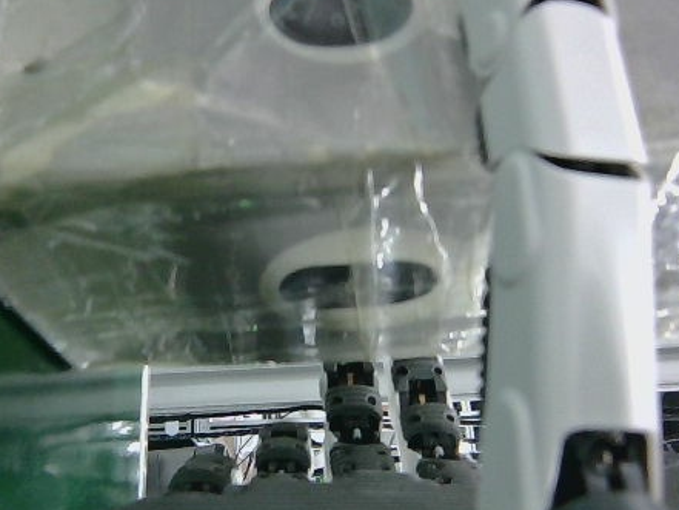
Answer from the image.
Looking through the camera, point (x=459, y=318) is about 13.6 centimeters away.
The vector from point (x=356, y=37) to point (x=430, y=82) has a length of 1.3 centimeters.
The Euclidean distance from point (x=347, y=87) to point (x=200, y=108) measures 1.9 centimeters.
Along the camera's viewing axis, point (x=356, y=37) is 9.8 centimeters out.
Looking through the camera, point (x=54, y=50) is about 9.8 centimeters away.
